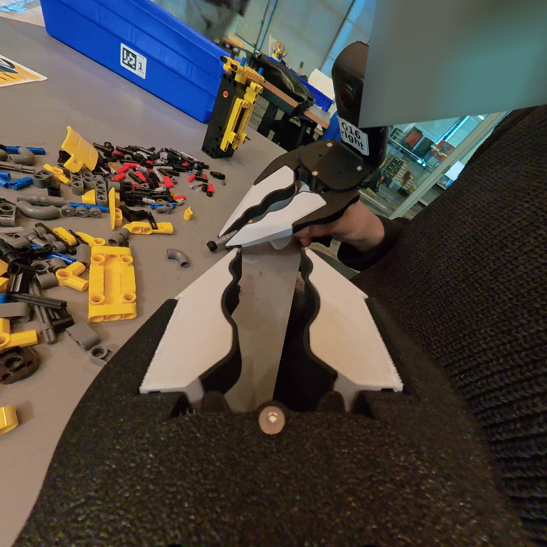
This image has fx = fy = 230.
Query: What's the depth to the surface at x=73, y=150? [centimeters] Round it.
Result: Around 19 cm
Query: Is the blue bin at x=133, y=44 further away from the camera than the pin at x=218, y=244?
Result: Yes
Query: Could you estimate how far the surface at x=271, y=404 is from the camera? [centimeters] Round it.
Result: Around 14 cm
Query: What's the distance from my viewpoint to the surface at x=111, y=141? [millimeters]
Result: Around 261 mm
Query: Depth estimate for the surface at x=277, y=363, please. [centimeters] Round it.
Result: Around 17 cm
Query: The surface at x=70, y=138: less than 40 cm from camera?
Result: Yes
